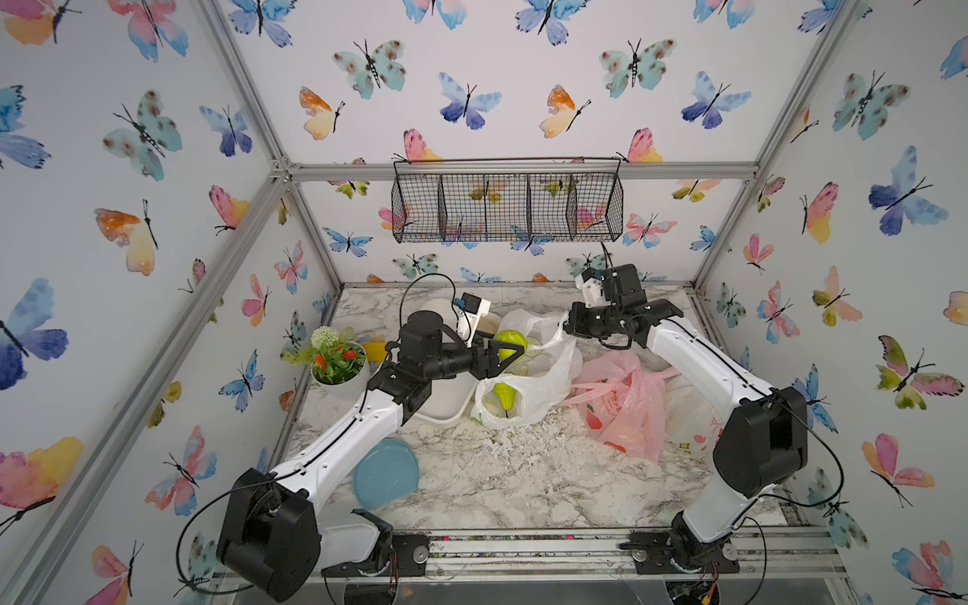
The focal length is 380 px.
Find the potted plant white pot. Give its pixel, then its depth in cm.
(339, 364), 85.4 cm
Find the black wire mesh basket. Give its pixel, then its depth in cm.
(424, 201), 100.1 cm
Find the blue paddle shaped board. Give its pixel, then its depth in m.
(399, 469), 0.862 m
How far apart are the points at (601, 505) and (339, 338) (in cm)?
70.8
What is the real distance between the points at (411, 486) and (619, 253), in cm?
88.1
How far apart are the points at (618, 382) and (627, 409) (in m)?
0.063
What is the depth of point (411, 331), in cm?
58.9
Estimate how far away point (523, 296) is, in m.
1.207
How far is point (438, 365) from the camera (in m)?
0.649
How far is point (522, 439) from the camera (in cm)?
91.0
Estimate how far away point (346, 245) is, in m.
1.159
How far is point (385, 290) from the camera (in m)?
1.226
